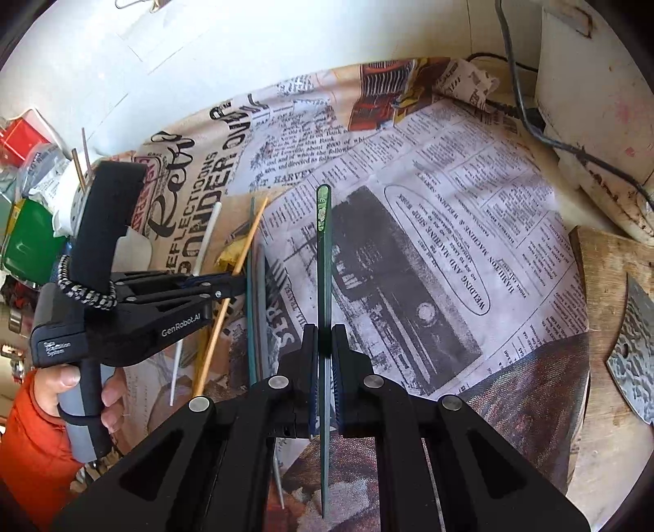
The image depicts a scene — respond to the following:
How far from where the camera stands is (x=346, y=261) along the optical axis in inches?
7.75

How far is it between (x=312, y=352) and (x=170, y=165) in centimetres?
46.1

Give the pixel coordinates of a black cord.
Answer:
(572, 147)

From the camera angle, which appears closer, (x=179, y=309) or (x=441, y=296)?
(x=179, y=309)

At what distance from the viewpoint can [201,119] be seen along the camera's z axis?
301 millimetres

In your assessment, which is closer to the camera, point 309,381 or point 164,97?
point 309,381

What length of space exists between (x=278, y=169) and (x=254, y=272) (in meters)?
0.12

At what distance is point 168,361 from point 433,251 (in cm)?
27.9

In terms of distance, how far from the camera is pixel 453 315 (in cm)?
15.6

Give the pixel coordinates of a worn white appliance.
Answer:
(593, 107)

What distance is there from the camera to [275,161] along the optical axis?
27.1cm

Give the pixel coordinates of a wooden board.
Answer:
(609, 319)

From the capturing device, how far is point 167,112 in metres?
0.31

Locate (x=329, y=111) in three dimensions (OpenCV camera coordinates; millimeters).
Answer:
(12, -205, 280)

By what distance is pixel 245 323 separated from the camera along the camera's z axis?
0.21 metres

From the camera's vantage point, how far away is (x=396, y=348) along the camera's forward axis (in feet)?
0.54

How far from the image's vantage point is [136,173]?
0.09 m

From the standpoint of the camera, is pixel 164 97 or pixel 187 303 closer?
pixel 187 303

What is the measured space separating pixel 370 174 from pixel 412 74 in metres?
0.16

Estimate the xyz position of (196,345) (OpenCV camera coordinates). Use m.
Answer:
(-0.121, 0.073, 0.220)

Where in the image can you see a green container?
[29, 242]
